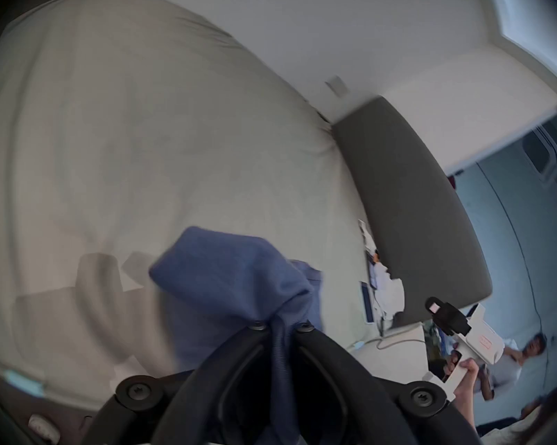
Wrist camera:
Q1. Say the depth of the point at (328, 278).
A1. 494 mm, roughly.

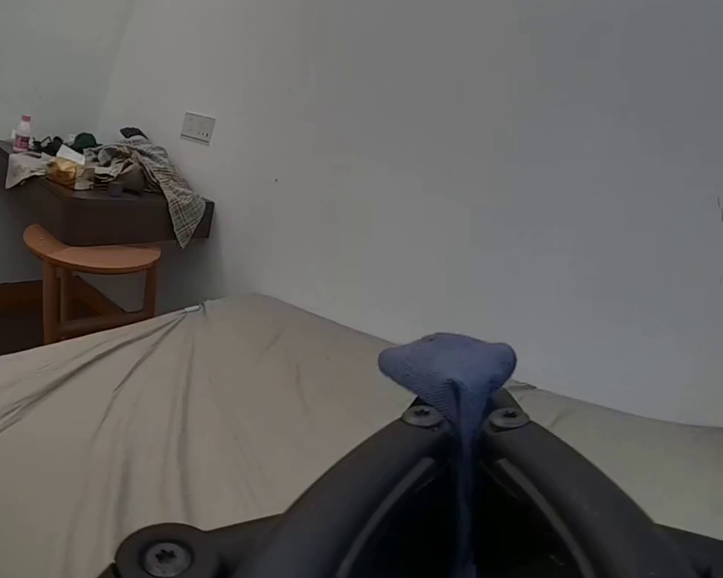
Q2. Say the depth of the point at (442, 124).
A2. 1146 mm, roughly.

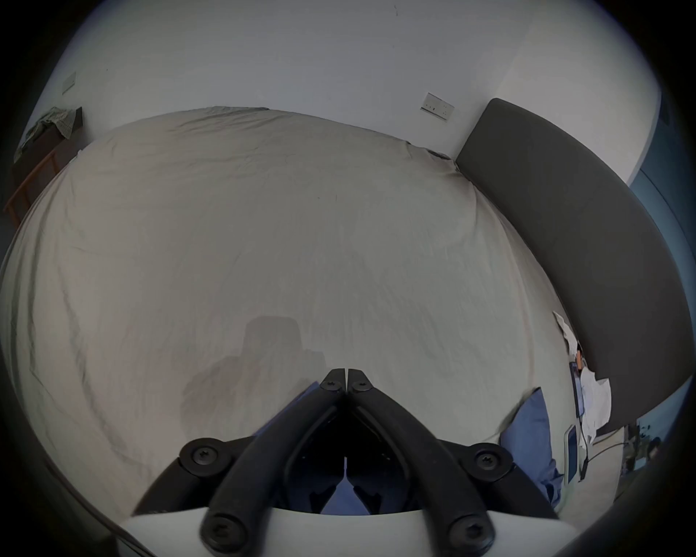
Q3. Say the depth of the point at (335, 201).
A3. 342 mm, roughly.

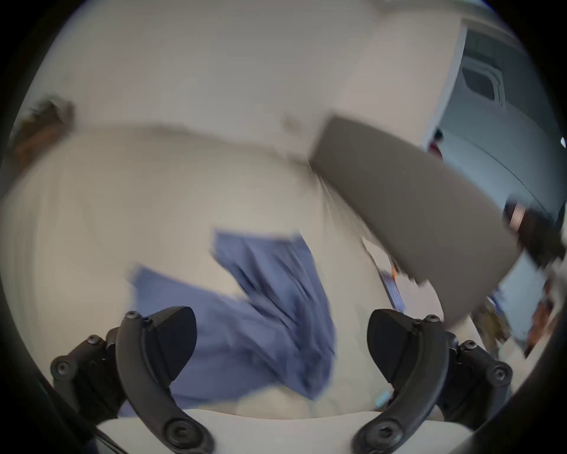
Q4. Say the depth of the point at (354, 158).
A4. 925 mm, roughly.

